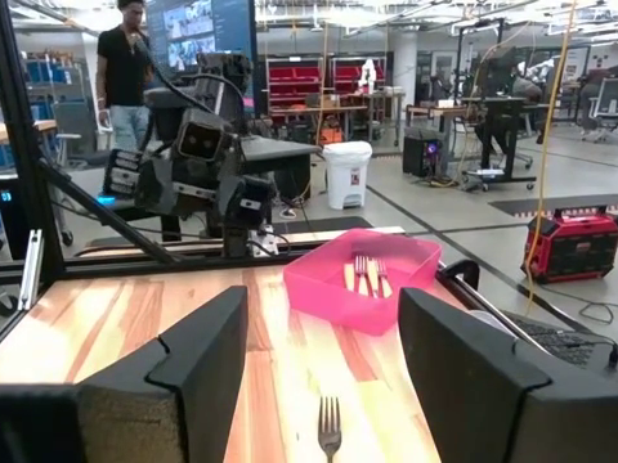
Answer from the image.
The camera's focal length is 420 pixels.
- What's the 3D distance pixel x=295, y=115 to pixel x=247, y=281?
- 4.71 m
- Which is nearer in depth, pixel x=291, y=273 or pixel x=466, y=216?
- pixel x=291, y=273
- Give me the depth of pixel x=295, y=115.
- 5.23 m
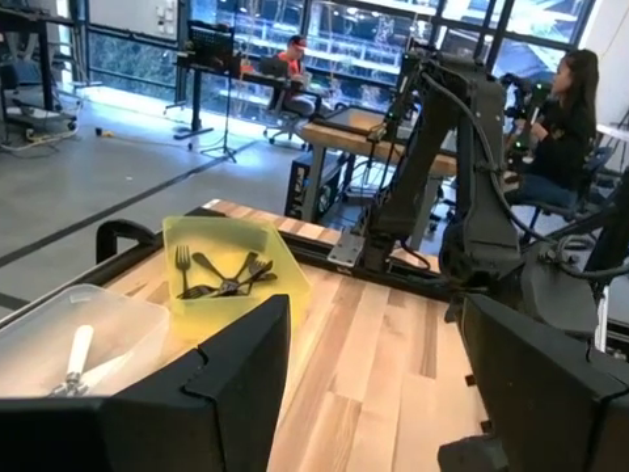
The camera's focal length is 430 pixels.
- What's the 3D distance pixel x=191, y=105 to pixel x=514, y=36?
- 3.35 m
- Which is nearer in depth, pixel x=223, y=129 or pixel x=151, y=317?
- pixel x=151, y=317
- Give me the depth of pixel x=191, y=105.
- 4.49 m
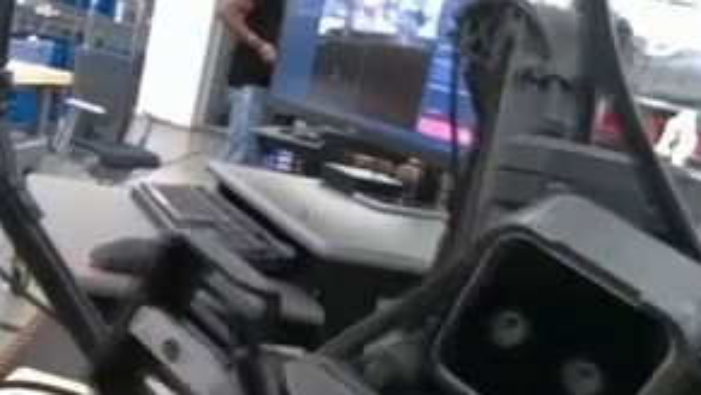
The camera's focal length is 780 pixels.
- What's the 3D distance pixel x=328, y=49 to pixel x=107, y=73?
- 3.67 m
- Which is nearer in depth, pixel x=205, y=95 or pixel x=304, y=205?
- pixel x=304, y=205
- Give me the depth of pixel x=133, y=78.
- 4.74 m
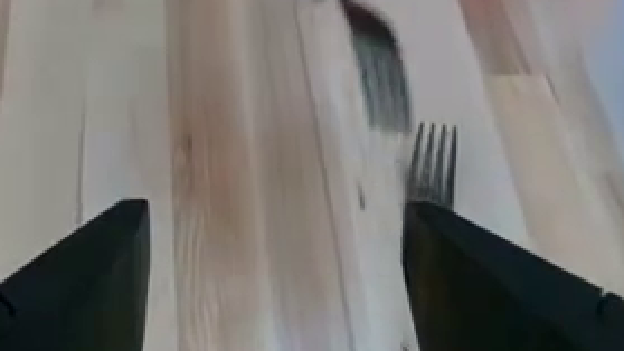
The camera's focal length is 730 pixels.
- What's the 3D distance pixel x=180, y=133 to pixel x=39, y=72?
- 0.08 m
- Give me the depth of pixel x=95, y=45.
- 0.38 m
